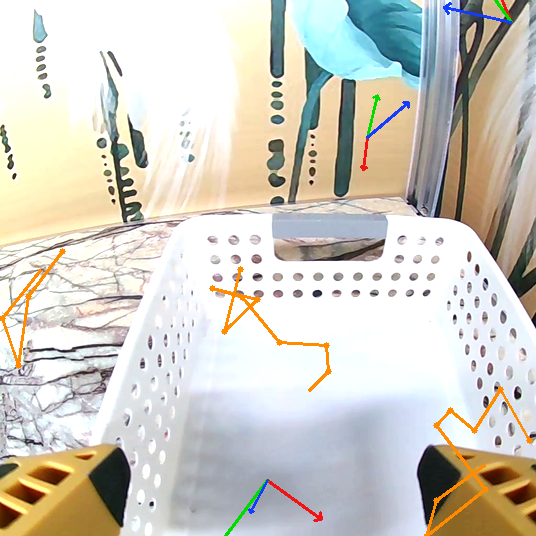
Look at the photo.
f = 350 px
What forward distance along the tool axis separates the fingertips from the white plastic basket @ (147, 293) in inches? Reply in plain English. 3.7 inches from the fingertips.
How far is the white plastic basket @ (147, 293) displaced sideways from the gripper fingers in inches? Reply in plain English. Roughly 2.8 inches to the left for the white plastic basket @ (147, 293).
